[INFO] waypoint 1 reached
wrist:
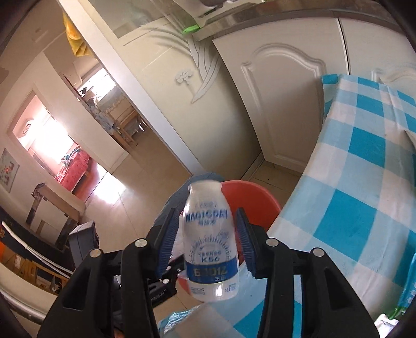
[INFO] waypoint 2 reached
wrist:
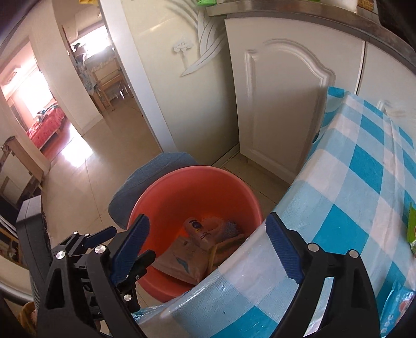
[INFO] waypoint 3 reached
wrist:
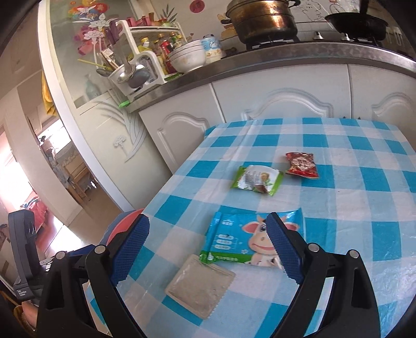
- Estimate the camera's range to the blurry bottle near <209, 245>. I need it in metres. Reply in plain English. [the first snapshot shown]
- 0.09 m from the camera.
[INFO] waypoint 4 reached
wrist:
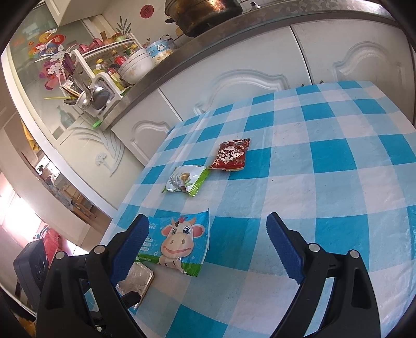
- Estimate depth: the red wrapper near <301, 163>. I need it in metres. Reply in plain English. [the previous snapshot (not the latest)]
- 0.22 m, roughly.
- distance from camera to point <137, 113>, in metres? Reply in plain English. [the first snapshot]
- Roughly 2.13 m from the viewpoint.
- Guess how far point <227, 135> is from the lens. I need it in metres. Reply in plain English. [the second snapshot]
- Looks like 0.79 m.
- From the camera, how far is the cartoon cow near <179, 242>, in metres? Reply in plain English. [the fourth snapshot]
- The cartoon cow near <179, 242> sits about 0.16 m away.
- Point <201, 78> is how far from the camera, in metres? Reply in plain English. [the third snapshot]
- It's roughly 0.42 m from the lens.
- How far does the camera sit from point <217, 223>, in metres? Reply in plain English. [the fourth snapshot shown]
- The depth is 0.18 m.
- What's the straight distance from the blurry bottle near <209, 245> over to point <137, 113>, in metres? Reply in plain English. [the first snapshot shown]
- It's about 2.49 m.
